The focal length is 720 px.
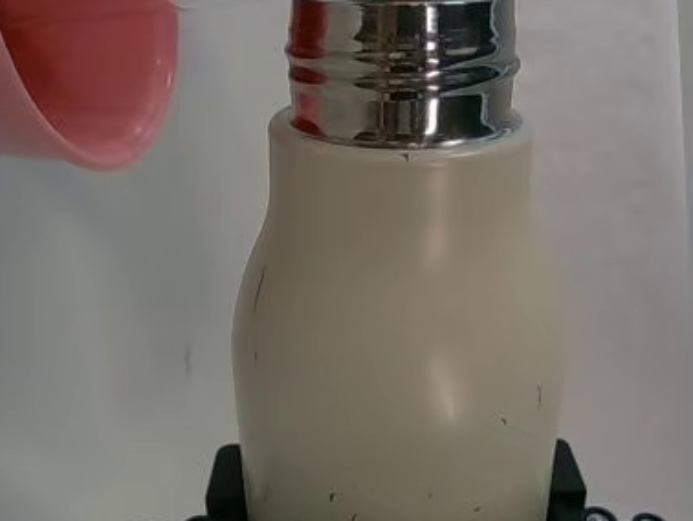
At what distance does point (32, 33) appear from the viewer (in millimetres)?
166

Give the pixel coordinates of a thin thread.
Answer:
(222, 4)

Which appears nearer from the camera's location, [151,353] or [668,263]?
[151,353]

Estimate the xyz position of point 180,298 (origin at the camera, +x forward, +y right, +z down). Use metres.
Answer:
(0.368, -0.084, 0.019)

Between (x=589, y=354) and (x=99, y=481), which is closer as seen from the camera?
(x=99, y=481)

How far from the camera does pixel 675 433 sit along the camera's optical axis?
52.9cm

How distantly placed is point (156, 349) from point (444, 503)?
0.232 m

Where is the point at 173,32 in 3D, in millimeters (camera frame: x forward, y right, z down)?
(162, -39, -52)

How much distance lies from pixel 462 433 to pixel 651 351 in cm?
46.1

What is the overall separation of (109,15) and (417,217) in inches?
3.52

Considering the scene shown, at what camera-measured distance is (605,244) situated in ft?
1.828

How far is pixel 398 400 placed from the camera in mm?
129

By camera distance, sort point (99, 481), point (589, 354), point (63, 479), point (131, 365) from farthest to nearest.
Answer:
point (589, 354) > point (131, 365) > point (99, 481) > point (63, 479)

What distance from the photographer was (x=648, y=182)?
55.8 cm

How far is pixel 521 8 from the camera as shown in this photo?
23.42 inches

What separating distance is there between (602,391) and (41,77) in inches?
18.95

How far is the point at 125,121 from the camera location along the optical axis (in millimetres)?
152

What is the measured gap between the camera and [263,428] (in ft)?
0.472
